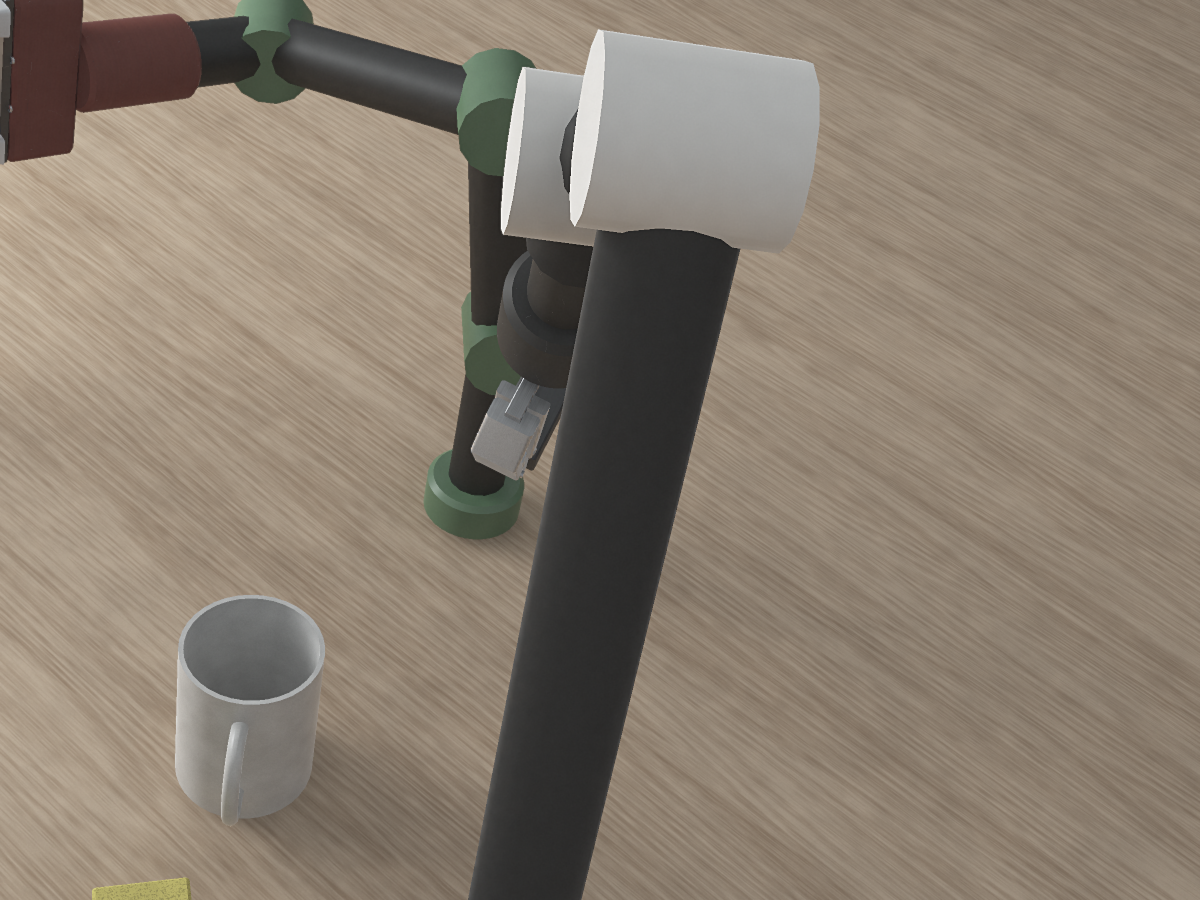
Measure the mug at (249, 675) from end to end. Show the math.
Physical size ≈ 14.0 cm
Edge pixels: (246, 818), (252, 595)
Size in pixels = √((252 − 246)² + (818 − 595)²) = 223 px
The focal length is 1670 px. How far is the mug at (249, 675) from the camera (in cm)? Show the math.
Depth = focal length × physical size / size in pixels = 1670 × 14.0 / 223 = 104.8 cm
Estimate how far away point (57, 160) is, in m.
1.53
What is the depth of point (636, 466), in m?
0.64
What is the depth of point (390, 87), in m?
1.08
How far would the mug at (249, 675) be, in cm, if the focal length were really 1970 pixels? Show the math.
Depth = focal length × physical size / size in pixels = 1970 × 14.0 / 223 = 123.7 cm
